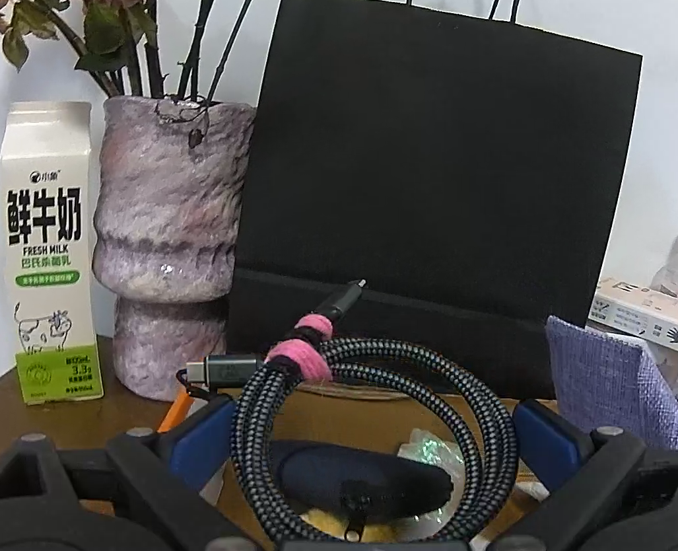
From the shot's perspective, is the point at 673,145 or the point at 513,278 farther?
the point at 673,145

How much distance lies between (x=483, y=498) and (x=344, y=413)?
0.713ft

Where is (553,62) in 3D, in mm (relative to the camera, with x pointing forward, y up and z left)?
(282, 142, -139)

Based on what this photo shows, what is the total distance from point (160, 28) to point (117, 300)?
264 millimetres

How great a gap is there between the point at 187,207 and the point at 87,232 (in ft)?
0.274

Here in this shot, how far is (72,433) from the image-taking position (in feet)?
1.069

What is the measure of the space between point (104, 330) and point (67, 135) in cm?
18.4

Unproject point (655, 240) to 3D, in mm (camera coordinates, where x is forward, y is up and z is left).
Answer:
(414, 37, -311)

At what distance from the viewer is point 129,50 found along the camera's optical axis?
0.314 meters

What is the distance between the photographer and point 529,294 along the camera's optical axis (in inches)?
12.78

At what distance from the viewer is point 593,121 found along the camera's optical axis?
28.5 cm

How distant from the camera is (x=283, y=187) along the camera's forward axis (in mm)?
334

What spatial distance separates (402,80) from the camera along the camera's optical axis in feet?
1.005

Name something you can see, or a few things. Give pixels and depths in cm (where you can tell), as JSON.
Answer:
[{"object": "dark zip pouch", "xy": [360, 479], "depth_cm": 22.1}, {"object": "coiled black braided cable", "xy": [379, 378]}, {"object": "black paper bag", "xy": [432, 188], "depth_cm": 32.0}, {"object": "pink strap", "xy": [304, 353], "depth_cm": 16.0}, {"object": "milk carton", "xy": [49, 254], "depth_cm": 32.4}]

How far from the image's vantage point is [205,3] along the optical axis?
276mm

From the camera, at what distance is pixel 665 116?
0.380 metres

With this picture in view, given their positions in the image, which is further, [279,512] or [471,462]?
[471,462]

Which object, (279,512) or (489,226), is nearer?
(279,512)
